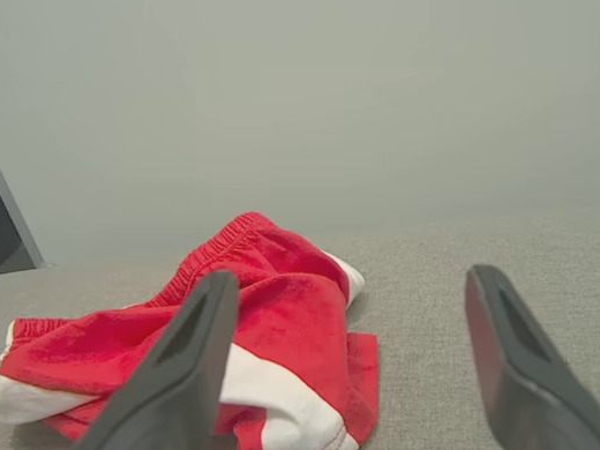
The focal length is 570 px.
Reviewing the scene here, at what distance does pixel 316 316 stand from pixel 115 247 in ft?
2.426

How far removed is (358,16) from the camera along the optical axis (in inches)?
27.79

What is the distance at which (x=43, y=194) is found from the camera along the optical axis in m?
0.954

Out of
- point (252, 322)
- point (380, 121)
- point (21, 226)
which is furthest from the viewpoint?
point (21, 226)

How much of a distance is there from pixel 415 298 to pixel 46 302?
33.7 cm

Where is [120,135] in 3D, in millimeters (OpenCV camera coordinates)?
(-264, -131, 865)

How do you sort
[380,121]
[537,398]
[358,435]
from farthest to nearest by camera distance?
[380,121] → [358,435] → [537,398]

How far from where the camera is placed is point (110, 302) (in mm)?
482

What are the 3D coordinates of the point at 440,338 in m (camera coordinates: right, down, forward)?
(0.081, 0.066, 0.323)

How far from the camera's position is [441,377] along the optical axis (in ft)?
0.961

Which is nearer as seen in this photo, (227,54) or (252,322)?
(252,322)

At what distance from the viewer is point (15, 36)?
0.840 metres

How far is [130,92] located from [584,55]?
603 millimetres

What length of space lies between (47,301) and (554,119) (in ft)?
1.981

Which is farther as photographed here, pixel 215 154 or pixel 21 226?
pixel 21 226

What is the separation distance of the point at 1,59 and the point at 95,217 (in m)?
0.265

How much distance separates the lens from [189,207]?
2.920ft

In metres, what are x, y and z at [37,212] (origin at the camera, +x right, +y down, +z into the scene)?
(-0.432, -0.019, 0.972)

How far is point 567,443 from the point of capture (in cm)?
6.8

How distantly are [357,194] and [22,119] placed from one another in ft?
1.712

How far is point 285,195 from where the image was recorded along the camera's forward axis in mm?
838

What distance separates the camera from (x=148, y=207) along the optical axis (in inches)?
35.81

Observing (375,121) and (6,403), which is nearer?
(6,403)
